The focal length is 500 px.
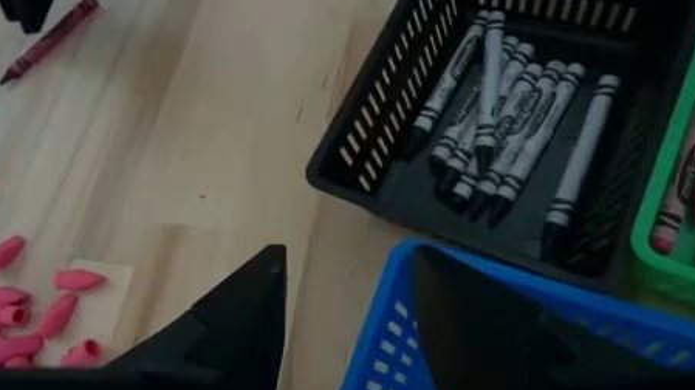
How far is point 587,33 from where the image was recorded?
0.253m

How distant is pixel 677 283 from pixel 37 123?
35.5cm

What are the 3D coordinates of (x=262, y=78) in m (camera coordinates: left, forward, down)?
(0.051, 0.293, -0.069)

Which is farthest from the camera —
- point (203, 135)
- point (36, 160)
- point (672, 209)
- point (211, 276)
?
point (36, 160)

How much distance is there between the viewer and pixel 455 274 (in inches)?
3.57

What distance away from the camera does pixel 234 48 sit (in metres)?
0.308

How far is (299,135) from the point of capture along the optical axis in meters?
0.271

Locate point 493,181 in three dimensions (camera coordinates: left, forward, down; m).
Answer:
(-0.063, 0.226, -0.006)

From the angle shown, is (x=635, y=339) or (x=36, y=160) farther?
(x=36, y=160)

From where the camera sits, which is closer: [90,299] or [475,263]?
[475,263]

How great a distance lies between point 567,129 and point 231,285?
7.93 inches

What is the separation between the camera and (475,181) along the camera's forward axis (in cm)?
22.9

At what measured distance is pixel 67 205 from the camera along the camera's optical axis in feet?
0.936

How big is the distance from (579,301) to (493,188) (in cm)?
7.9

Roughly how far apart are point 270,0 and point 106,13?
131 millimetres

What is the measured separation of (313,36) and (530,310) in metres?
0.252

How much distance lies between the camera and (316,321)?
227mm

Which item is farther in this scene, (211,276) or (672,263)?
(211,276)

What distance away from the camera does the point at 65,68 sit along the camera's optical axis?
0.335 m

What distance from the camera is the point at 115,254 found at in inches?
10.39

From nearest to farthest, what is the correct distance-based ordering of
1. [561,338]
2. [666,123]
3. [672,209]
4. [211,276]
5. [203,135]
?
[561,338] < [666,123] < [672,209] < [211,276] < [203,135]

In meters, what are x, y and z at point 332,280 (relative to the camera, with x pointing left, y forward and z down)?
(0.008, 0.234, 0.040)

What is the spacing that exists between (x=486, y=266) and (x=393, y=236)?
7.7 cm
